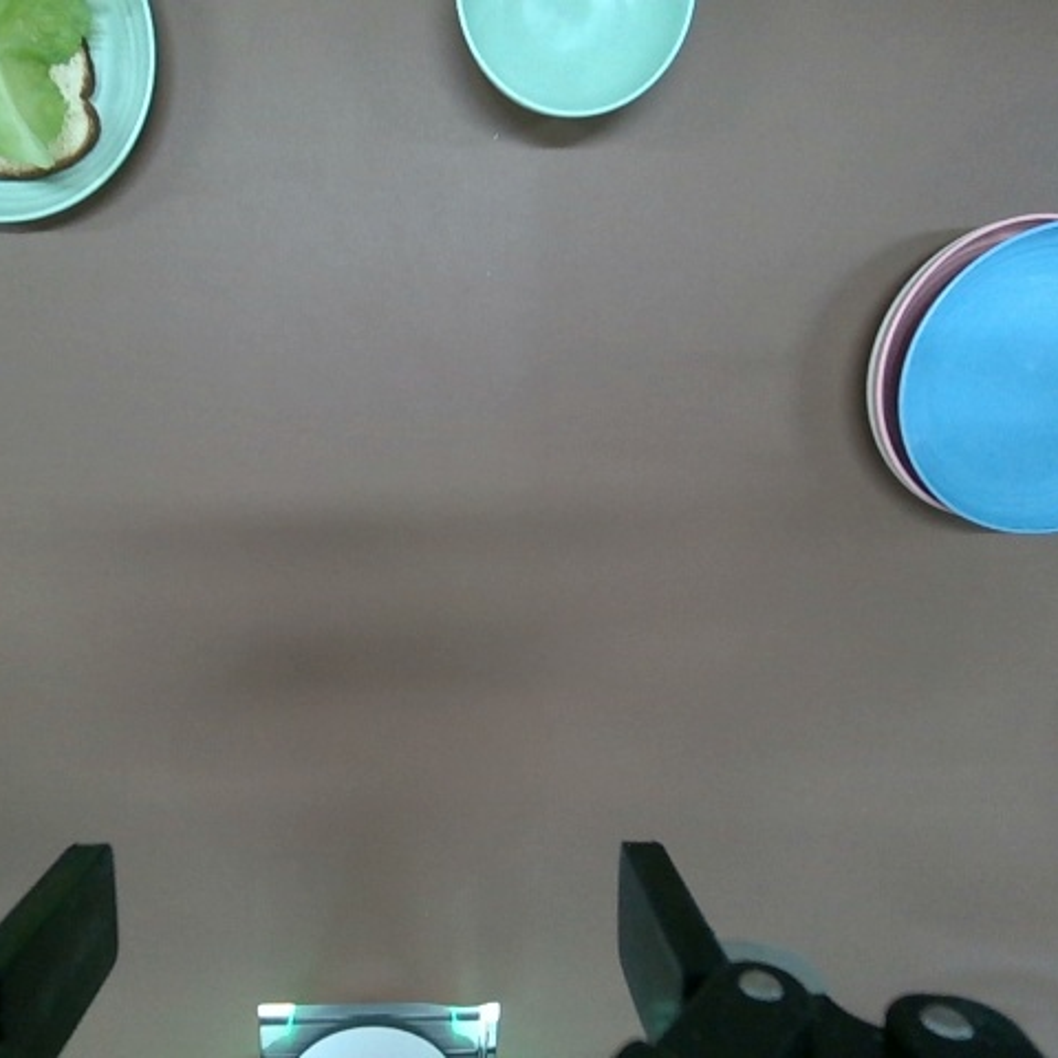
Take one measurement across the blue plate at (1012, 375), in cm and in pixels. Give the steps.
True size ≈ 19.2 cm
Opposite edges: (1010, 241), (1010, 530)
Size in the image = 530 − 241 = 289 px
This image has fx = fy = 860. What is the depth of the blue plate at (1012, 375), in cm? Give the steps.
Distance = focal length × true size / size in the image = 860 × 19.2 / 289 = 57.1 cm
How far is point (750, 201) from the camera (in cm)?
54.8
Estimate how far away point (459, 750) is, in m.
0.635
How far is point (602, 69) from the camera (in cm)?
50.4
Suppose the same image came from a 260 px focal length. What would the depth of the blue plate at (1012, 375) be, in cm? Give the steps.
Distance = focal length × true size / size in the image = 260 × 19.2 / 289 = 17.3 cm
